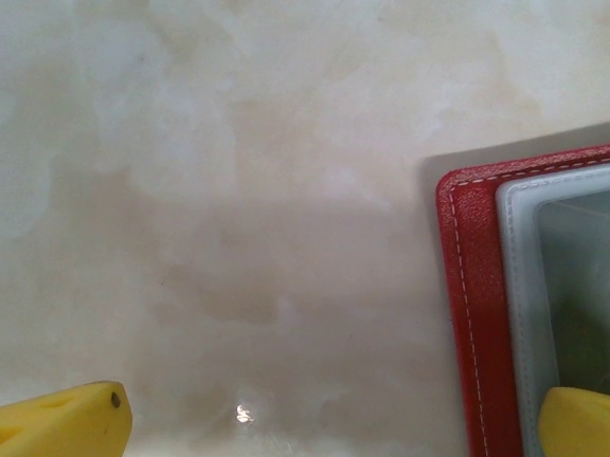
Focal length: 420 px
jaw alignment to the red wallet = Right 1.2 inches, then up 1.6 inches.
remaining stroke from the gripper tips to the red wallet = 0.8 inches.
